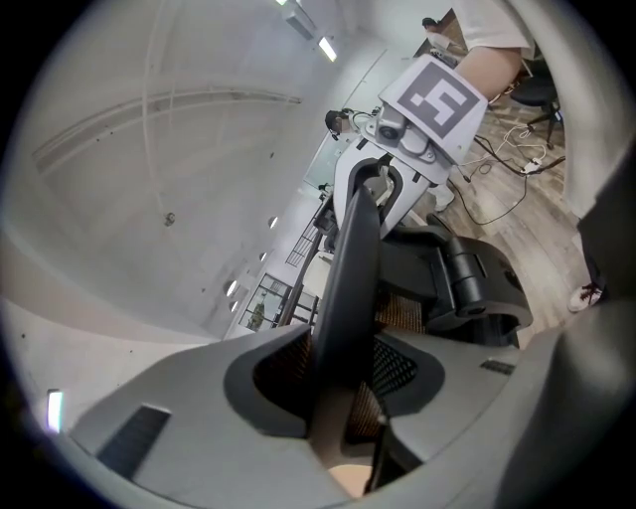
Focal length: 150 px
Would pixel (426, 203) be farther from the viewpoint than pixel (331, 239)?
Yes
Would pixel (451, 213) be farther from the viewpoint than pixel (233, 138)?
No
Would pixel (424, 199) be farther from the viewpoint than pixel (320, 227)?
Yes
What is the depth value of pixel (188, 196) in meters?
Somewhere near 2.05 metres.
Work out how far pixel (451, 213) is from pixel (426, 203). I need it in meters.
Roughly 0.51 metres.
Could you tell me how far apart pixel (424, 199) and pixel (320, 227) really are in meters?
They're about 1.63 metres apart.
